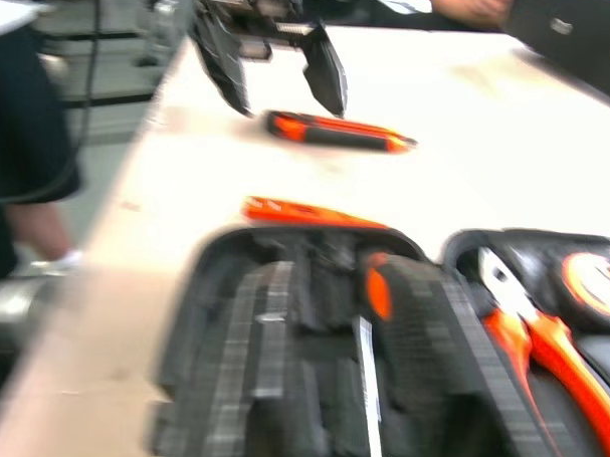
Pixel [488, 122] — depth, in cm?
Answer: Approximately 41 cm.
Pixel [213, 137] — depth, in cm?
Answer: Approximately 37 cm.
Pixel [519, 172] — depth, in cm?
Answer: Approximately 34 cm.
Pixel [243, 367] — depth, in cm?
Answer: Approximately 6 cm.
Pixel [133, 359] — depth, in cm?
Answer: Approximately 21 cm.
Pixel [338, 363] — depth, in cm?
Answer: Approximately 19 cm.
